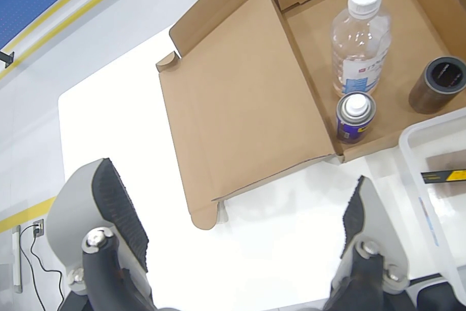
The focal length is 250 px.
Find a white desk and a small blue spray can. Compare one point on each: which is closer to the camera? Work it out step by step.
White desk: pixel (105, 102), depth ≈ 56.3 cm
Small blue spray can: pixel (356, 117), depth ≈ 28.3 cm
Compare the depths: 28.3 < 56.3
Closer: small blue spray can
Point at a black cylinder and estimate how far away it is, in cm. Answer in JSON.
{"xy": [441, 83], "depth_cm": 30.4}
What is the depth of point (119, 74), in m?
0.561
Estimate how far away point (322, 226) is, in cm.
37.4
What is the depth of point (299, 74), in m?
0.352
